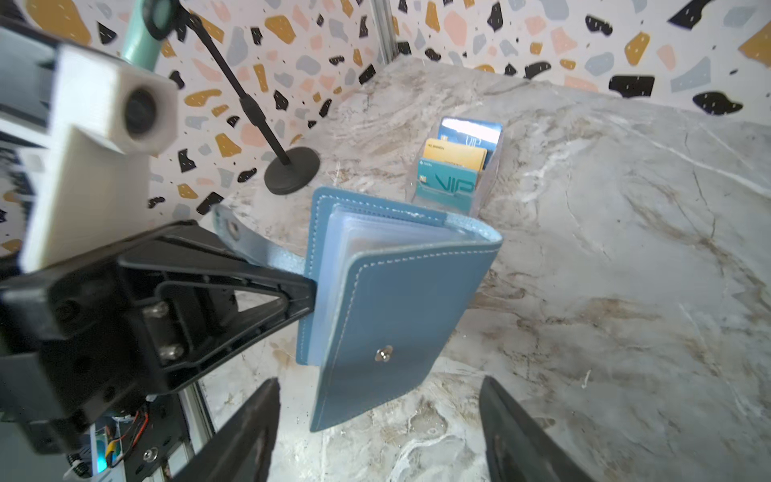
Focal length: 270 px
What's farther from the viewpoint: the card holder or the golden-yellow credit card located at (443, 151)? Tell me briefly.
The golden-yellow credit card is deeper.
Length of the teal credit card located at (445, 181), in cm? Tell me briefly.
I'd put the teal credit card located at (445, 181) at 8.1 cm.
From this vantage point, how far off is the teal credit card located at (445, 181), in cm? Tell me briefly.
37.1 cm, roughly.
How far from the golden-yellow credit card located at (443, 151) is the teal credit card located at (445, 181), in cm? Tell me briefly.
approx 4.3 cm
